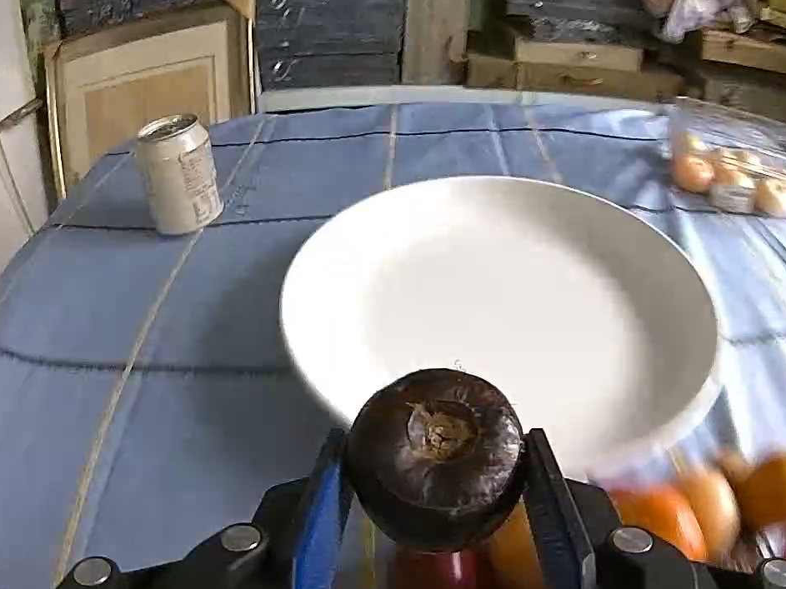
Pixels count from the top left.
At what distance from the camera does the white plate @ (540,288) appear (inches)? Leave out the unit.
13
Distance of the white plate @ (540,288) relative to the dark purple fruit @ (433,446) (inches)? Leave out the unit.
10
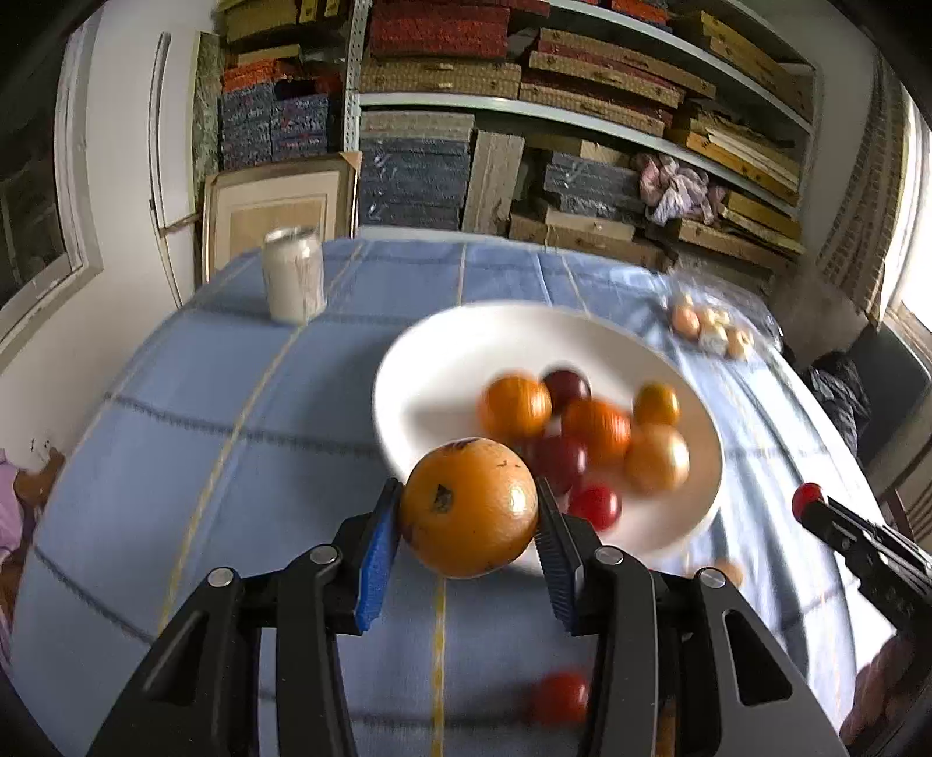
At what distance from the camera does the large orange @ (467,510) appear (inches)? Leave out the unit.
4
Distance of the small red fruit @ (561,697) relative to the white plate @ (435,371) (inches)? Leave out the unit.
9
